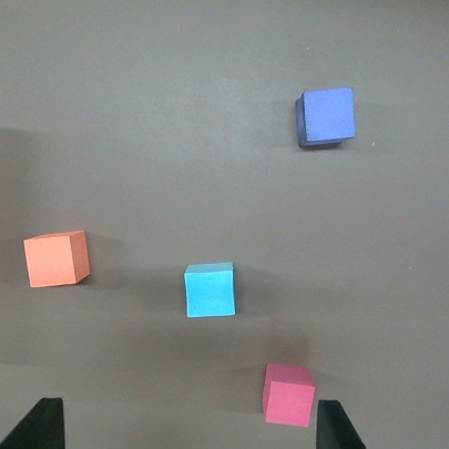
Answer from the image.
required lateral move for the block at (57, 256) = Left.
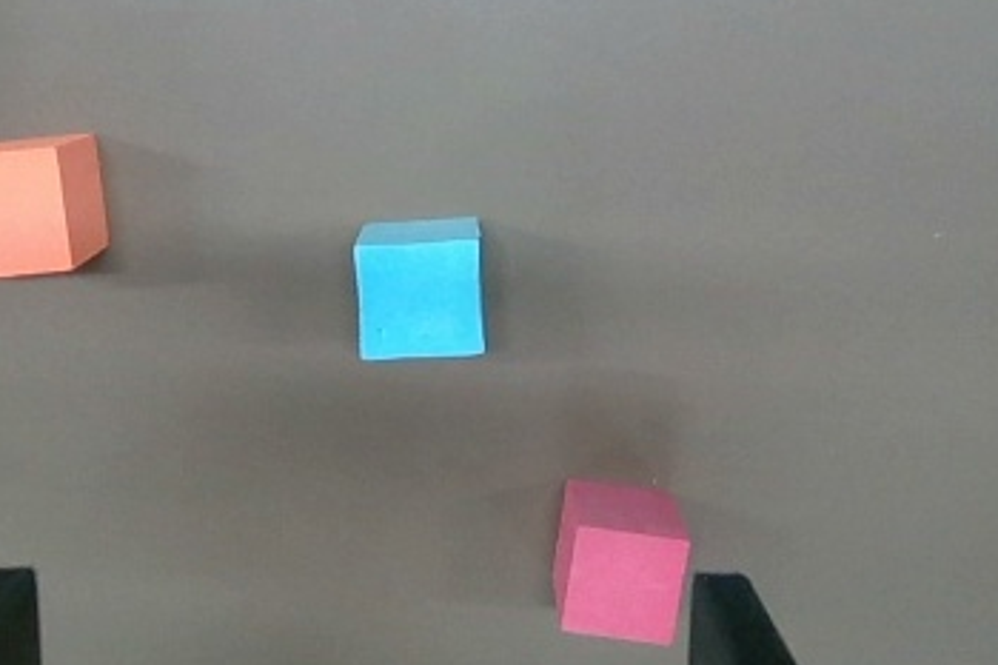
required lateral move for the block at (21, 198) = Left.
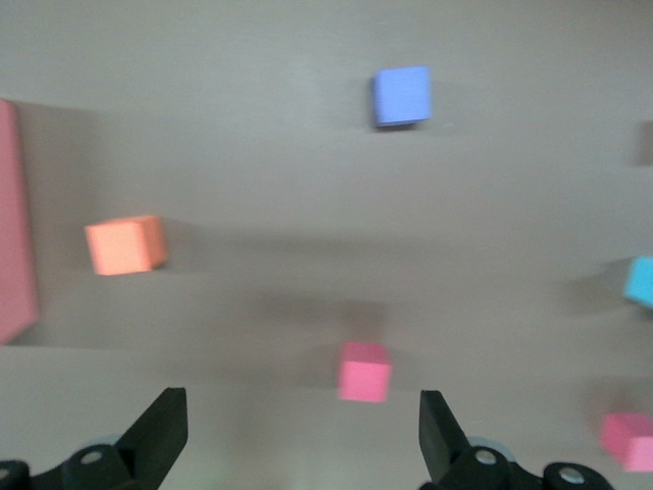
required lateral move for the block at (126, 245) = Left.
